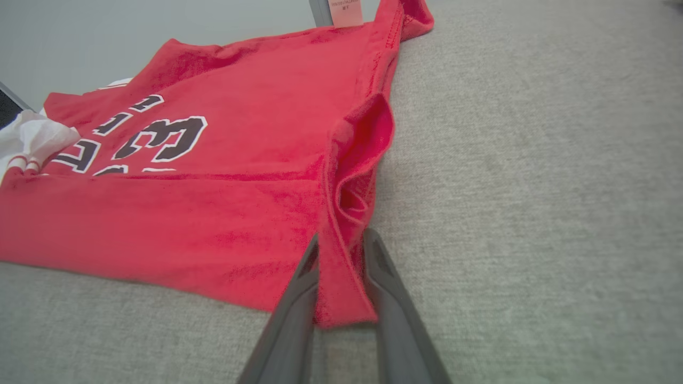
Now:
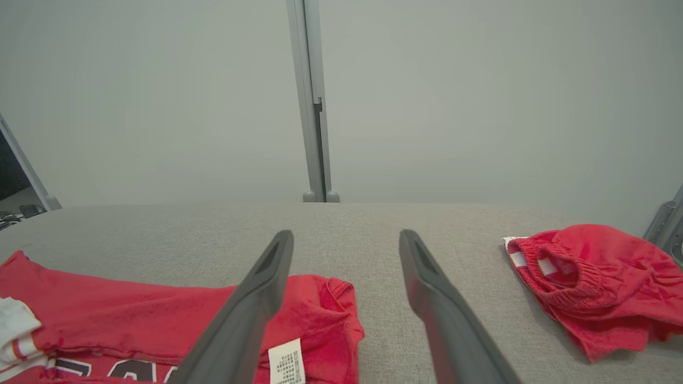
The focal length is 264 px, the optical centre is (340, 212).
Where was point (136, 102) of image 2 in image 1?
out of view
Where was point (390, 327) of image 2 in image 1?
[496, 135]
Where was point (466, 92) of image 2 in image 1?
out of view
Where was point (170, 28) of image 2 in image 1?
out of view
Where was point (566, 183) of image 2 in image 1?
out of view
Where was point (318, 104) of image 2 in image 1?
out of view
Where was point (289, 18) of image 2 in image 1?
out of view
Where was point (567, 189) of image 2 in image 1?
out of view
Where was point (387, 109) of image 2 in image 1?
out of view
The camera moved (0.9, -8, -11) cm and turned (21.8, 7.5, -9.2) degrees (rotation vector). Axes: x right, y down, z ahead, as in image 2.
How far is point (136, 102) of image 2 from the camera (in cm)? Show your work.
In image 1: out of view, so can't triangulate
Estimated depth ≈ 74.3 cm
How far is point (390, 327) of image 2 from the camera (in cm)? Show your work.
In image 1: (496, 135)
Lens distortion: small
With the camera's turn undone = (496, 135) rotated by (-21.8, -7.5, 9.2) degrees = (452, 260)
Disparity in y = 260 - 327 = -67 px
Pixels from centre = 260 - 212 = 48 px
Depth = (focal length * move down - pixels from centre * move ahead) / disparity = (264 * (-8) - 48 * (-11)) / (-67) = (-2112 - (-528)) / (-67) = -1584 / (-67) = 23.6 cm
